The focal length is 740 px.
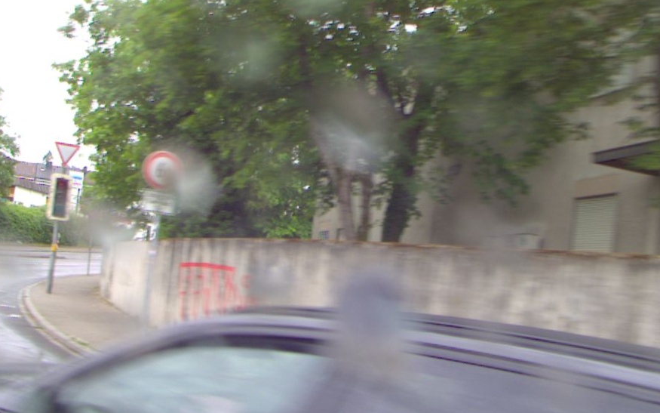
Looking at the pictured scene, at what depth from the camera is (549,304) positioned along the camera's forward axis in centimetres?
828

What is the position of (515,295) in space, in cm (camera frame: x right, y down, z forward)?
(212, 100, 857)

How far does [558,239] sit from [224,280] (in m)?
8.07

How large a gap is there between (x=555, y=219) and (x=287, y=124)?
252 inches

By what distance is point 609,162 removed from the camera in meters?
13.7

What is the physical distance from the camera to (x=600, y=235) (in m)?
15.7

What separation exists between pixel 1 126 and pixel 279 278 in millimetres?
52824

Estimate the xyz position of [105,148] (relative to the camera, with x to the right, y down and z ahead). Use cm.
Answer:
(-761, -186, 2521)

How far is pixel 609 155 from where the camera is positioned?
13.5m

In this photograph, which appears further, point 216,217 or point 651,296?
point 216,217

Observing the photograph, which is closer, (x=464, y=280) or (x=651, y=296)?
(x=651, y=296)

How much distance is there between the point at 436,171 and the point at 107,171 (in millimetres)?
11230

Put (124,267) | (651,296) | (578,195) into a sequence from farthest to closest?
(124,267) > (578,195) > (651,296)

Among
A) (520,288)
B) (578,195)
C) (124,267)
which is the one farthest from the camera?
(124,267)

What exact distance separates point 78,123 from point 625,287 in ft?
72.4

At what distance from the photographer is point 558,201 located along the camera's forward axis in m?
17.1

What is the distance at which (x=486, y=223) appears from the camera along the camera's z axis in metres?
19.8

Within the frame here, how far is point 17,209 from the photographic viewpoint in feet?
206

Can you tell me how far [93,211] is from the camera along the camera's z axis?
28151 millimetres

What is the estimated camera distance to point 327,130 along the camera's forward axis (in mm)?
16881

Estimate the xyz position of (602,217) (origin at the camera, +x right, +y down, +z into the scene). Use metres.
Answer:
(5.65, 0.26, 15.80)

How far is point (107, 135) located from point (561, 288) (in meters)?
19.2

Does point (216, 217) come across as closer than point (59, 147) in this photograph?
Yes
